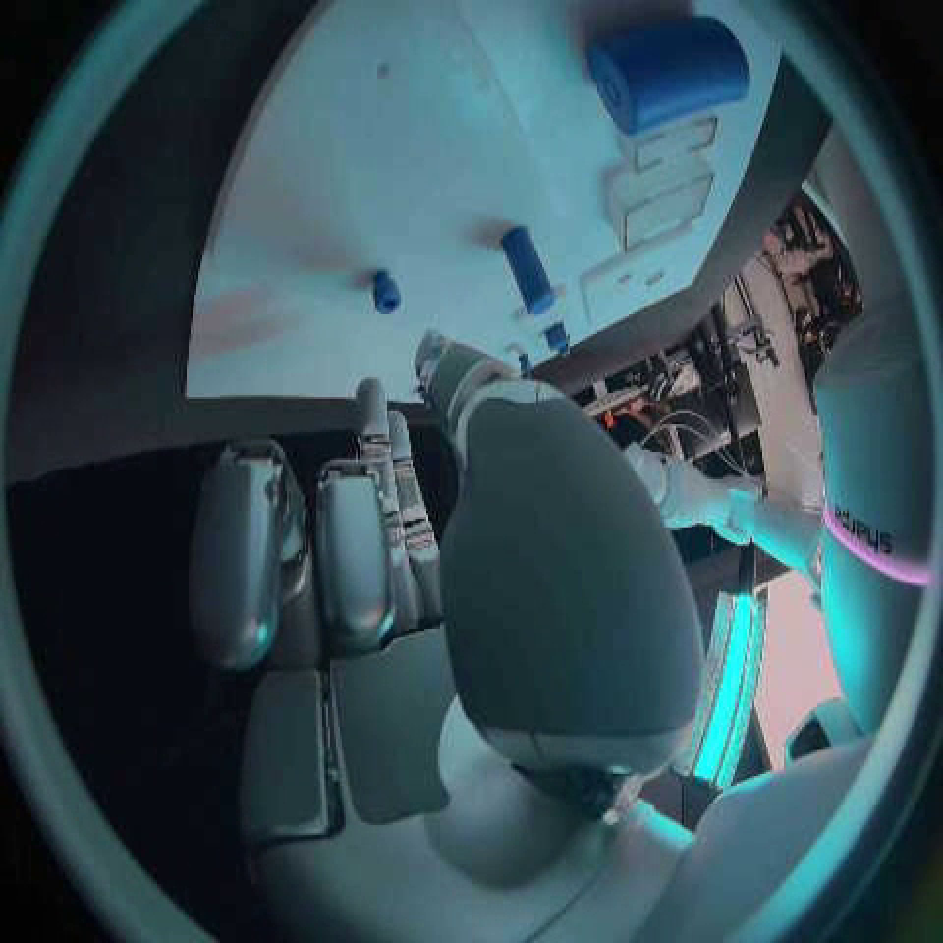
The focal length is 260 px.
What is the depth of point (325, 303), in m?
0.121
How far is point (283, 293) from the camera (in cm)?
10.1
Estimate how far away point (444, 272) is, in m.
0.138
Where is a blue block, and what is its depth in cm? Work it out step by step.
Position in the image: (521, 256)
Edge pixels: (512, 230), (543, 311)
Apparent size = sqrt((543 - 512)^2 + (311 - 230)^2) = 87 px
True size ≈ 4.1 cm
Depth = focal length * true size / apparent size = 260 * 4.1 / 87 = 12.3 cm
